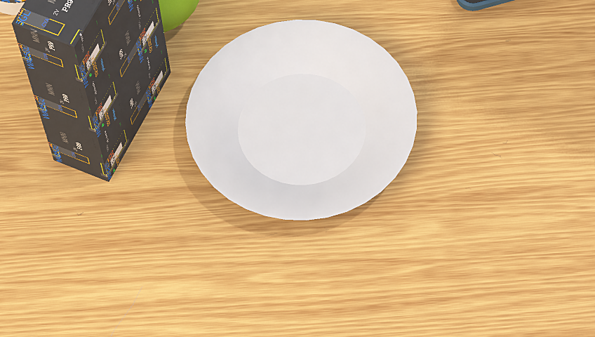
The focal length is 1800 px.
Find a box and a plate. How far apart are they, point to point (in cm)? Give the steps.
Box: at (92, 74), depth ≈ 105.3 cm
Plate: at (301, 119), depth ≈ 116.4 cm
Difference across the image ≈ 12.4 cm
Depth difference = 116.4 - 105.3 = 11.1 cm
Straight-line distance = √(difference across the image² + depth difference²) = √(12.4² + 11.1²) = 16.6 cm
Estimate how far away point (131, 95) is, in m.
1.130
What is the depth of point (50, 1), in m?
1.023
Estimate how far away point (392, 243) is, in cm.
112.4
